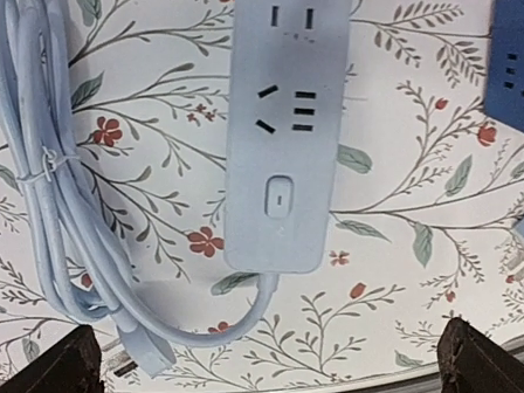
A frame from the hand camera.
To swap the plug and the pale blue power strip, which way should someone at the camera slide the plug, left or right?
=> Right.
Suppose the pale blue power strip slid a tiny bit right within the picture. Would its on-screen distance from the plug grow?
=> Yes.
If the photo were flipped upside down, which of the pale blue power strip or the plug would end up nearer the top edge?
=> The plug.
